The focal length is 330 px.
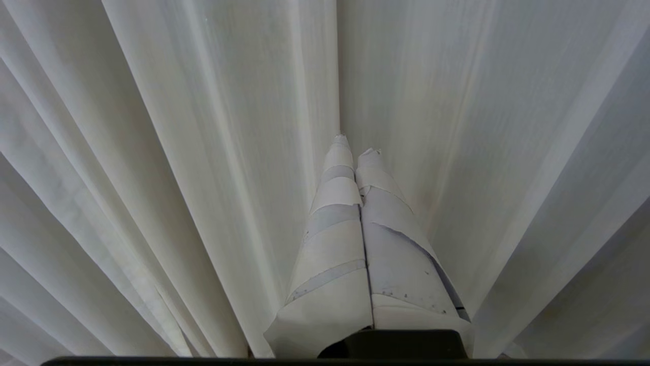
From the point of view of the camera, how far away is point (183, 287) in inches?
25.11

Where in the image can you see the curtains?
(203, 153)

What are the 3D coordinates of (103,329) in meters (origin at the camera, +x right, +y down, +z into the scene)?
(-0.471, 0.298, 0.695)

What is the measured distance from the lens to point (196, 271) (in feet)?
2.06

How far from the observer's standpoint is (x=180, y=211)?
1.762ft

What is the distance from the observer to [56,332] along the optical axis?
0.67m

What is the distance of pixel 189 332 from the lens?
0.75m

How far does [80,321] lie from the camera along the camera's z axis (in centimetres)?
65.8

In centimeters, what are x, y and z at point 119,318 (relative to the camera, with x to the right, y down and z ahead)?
(-43.1, 27.1, 68.3)

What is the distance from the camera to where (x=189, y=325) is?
2.390 feet

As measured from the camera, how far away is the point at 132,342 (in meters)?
0.75
